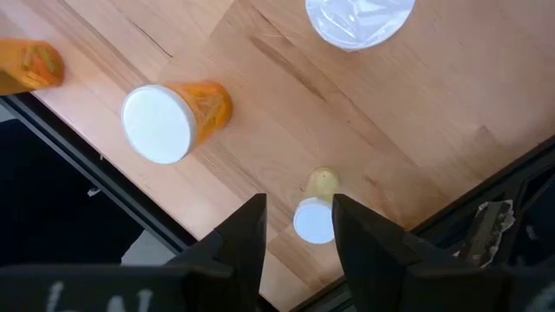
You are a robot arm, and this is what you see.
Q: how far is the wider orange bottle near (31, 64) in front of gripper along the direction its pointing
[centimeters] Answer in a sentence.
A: The approach depth from the fingertips to the wider orange bottle near (31, 64) is about 12.2 centimeters.
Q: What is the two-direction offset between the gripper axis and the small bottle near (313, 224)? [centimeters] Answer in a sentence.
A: The in-plane displacement from the gripper axis to the small bottle near (313, 224) amounts to 1.0 centimeters to the right and 3.4 centimeters down.
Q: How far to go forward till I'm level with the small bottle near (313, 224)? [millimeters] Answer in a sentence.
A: Along the gripper's pointing direction, the small bottle near (313, 224) lies ahead of the fingertips by 37 millimeters.
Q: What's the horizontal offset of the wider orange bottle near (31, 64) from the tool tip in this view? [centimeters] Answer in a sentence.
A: The left-right offset of the wider orange bottle near (31, 64) with respect to the end effector is 19.4 centimeters to the left.
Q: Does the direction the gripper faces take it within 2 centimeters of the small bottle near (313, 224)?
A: no
